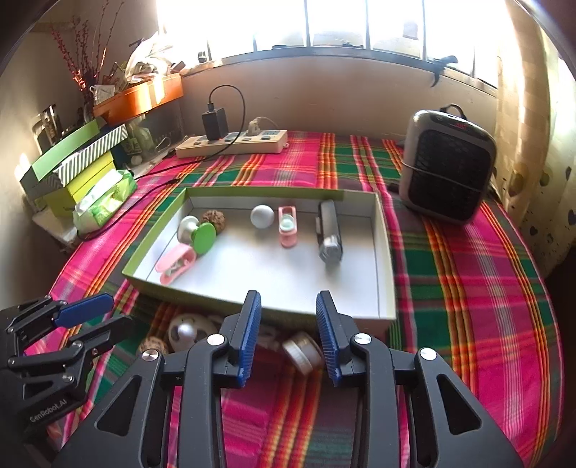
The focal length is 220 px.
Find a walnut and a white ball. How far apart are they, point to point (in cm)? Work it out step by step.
Walnut: pixel (213, 217), depth: about 23.6 cm
White ball: pixel (262, 216), depth: about 23.6 cm
Gap in the image plane: about 5.5 cm
Depth gap = 23.6 - 23.6 = 0.0 cm
Straight-line distance = sqrt(gap in the image plane^2 + depth gap^2) = sqrt(5.5^2 + 0.0^2) = 5.5 cm
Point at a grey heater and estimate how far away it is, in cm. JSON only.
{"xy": [446, 169], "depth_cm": 19.0}
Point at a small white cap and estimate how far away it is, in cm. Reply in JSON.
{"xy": [302, 352], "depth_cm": 13.0}
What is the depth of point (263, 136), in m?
0.41
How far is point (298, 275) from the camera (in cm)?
20.2
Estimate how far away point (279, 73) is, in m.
0.43
